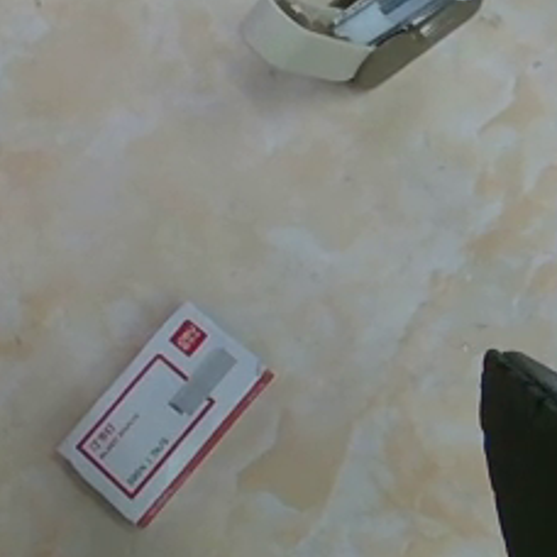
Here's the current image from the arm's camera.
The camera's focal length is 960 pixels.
What's the small red-and-white box @ (167,414)'s width?
=> about 0.041 m
Where along the depth axis is the small cream stapler @ (367,15), counting from the camera?
=> about 0.341 m
Let me check the distance from the small cream stapler @ (367,15) to the small red-and-white box @ (167,414).
=> about 0.157 m
